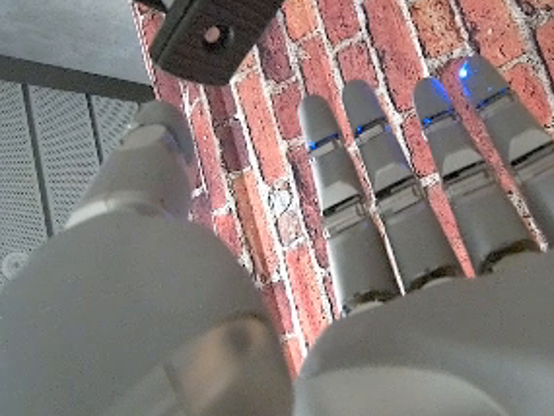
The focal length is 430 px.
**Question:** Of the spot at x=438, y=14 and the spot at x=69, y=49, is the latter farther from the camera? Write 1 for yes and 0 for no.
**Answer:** 1

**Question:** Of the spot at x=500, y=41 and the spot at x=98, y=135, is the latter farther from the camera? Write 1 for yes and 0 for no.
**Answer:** 1

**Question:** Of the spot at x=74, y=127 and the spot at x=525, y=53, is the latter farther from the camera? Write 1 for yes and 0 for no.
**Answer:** 0

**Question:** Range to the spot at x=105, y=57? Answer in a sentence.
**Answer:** The depth is 5.2 feet.

